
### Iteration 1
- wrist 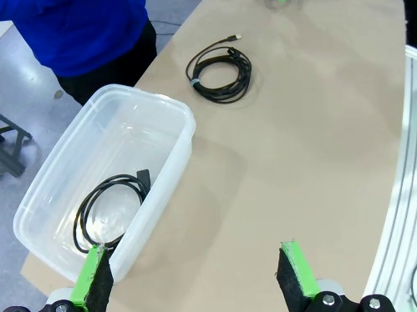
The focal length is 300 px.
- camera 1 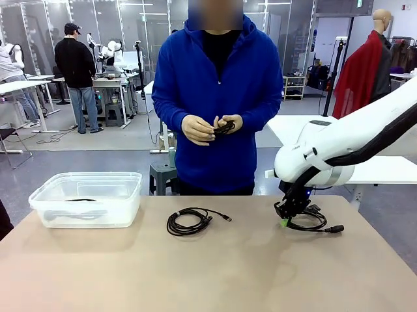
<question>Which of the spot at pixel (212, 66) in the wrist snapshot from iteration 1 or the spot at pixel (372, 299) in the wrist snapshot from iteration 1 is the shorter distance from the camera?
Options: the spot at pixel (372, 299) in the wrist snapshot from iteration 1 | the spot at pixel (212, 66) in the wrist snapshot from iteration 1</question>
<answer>the spot at pixel (372, 299) in the wrist snapshot from iteration 1</answer>
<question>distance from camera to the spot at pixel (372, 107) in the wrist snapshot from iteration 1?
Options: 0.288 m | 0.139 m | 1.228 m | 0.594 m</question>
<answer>0.594 m</answer>

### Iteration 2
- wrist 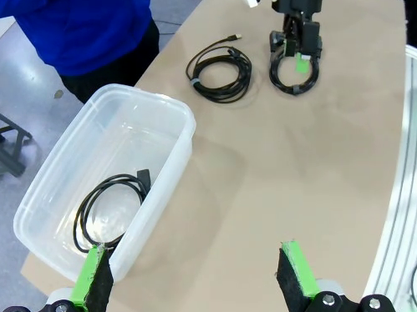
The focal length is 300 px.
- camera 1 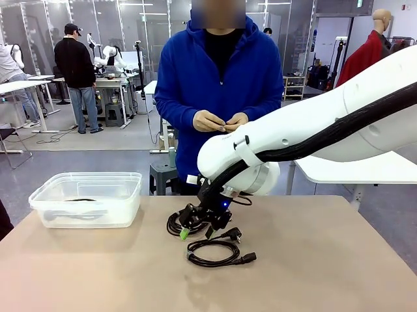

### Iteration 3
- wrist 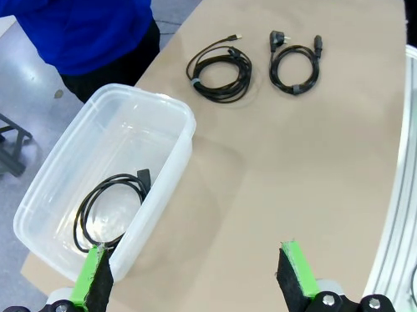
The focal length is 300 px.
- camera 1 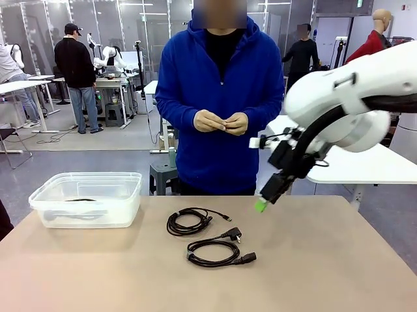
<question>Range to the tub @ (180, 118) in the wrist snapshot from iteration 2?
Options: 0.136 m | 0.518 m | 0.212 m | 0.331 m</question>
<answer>0.518 m</answer>
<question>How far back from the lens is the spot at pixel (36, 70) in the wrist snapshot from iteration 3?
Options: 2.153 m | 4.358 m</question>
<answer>2.153 m</answer>
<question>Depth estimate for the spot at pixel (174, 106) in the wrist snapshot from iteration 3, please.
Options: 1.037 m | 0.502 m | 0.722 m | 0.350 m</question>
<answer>0.502 m</answer>
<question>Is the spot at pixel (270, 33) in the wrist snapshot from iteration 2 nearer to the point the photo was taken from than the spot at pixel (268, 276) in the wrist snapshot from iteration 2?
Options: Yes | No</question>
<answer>No</answer>
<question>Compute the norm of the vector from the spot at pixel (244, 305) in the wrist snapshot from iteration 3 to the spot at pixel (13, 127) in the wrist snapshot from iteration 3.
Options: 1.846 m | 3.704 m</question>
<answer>1.846 m</answer>
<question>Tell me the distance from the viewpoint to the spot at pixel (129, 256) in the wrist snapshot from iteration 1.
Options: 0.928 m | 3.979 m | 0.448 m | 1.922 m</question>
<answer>0.448 m</answer>
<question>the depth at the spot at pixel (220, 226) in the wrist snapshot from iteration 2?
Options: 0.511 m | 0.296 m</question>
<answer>0.511 m</answer>
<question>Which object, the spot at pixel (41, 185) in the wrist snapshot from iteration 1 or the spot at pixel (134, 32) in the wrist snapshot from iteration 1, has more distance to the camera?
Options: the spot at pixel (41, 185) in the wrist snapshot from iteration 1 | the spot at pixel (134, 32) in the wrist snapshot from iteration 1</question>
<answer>the spot at pixel (134, 32) in the wrist snapshot from iteration 1</answer>
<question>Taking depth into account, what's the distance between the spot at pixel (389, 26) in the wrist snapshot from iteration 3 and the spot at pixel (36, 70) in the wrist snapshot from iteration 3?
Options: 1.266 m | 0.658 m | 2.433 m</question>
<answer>2.433 m</answer>
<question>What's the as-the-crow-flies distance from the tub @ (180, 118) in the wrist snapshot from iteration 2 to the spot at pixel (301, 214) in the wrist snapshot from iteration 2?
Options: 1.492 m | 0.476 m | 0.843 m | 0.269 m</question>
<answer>0.269 m</answer>
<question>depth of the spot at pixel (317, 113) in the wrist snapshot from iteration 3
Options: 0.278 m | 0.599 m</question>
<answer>0.599 m</answer>
